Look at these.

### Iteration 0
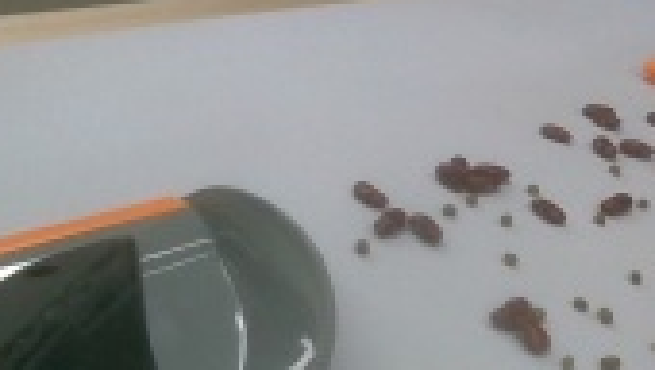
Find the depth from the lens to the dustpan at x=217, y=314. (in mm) It's about 250 millimeters away.
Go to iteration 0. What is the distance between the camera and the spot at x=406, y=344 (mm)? The depth is 245 millimeters.
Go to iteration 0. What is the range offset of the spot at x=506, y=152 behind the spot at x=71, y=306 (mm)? About 282 millimeters.

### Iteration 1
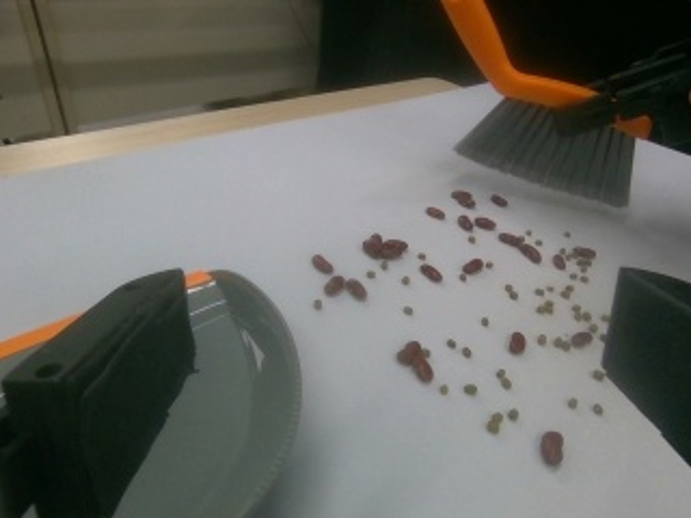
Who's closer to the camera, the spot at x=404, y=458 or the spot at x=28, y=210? The spot at x=404, y=458, it seems.
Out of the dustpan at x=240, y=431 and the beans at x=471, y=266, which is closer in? the dustpan
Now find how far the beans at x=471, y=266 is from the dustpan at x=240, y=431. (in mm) Roughly 178 millimeters in a straight line.

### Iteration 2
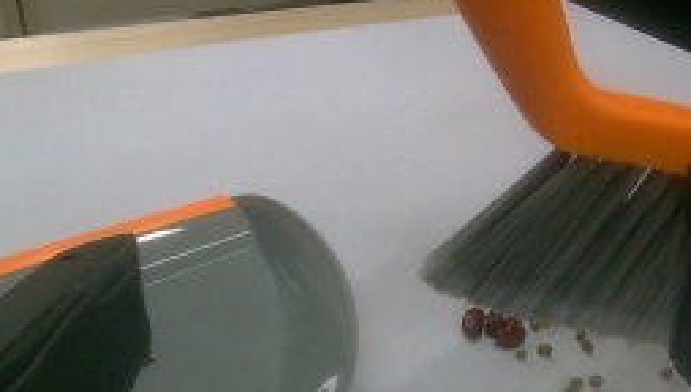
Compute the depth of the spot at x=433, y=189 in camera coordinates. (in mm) 322 millimeters.
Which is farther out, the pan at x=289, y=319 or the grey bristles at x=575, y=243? The more distant is the pan.
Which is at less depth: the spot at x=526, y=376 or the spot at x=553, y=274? The spot at x=553, y=274 sits closer.
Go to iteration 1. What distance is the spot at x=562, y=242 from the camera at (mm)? It's roughly 346 millimeters from the lens.
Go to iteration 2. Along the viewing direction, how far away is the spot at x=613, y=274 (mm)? I'd say 182 millimeters.
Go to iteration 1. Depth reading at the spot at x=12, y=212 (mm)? It's about 299 millimeters away.
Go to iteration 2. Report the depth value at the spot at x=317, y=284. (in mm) About 245 millimeters.
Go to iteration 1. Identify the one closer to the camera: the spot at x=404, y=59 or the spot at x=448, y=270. The spot at x=448, y=270 is closer to the camera.
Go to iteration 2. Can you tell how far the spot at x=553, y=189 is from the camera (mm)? It's roughly 178 millimeters from the lens.
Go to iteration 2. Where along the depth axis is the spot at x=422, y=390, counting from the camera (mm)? 211 millimeters, roughly.
